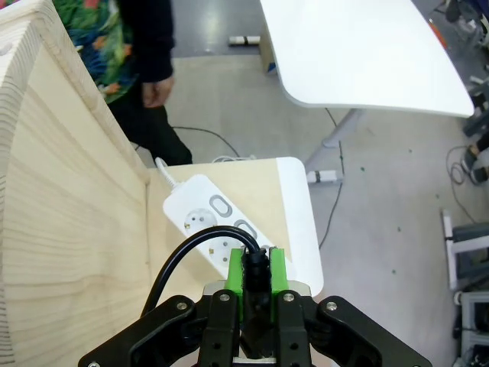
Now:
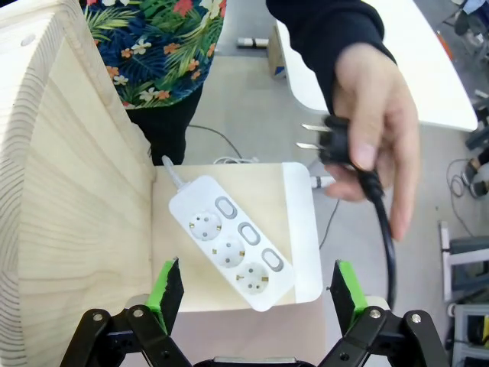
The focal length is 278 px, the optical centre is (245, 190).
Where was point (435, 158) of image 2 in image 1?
[433, 147]
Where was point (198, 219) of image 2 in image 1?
[193, 219]
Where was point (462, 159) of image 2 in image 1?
[461, 146]
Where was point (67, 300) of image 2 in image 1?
[58, 305]
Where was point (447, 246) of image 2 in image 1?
[450, 234]
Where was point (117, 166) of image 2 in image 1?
[106, 170]
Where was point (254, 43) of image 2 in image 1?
[245, 41]
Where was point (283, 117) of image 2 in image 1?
[279, 113]
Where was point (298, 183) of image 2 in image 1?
[293, 178]
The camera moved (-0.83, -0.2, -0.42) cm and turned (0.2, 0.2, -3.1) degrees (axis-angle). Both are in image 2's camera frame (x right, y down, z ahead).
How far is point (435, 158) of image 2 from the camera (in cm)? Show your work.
In image 1: (433, 147)
Lens distortion: too large to triangulate
Depth by eye ≈ 164.6 cm
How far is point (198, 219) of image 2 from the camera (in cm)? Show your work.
In image 1: (193, 219)
Lens distortion: small
Without the rotation = (193, 219) rotated by (-0.2, -0.2, 3.1) degrees = (190, 217)
Shift in x = 190 - 198 = -8 px, too small to triangulate
Depth by eye ≈ 32.3 cm
